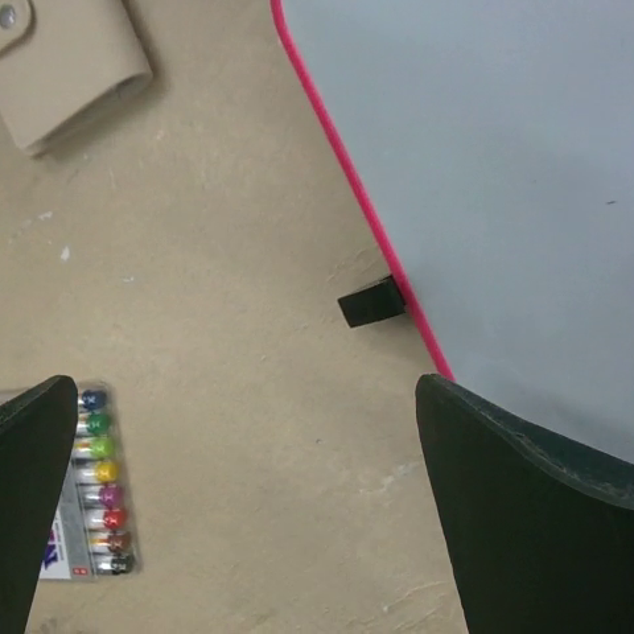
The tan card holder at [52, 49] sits 19.1 cm from the gripper's fingertips.
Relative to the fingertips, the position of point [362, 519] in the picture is lower.
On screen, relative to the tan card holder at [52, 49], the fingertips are lower.
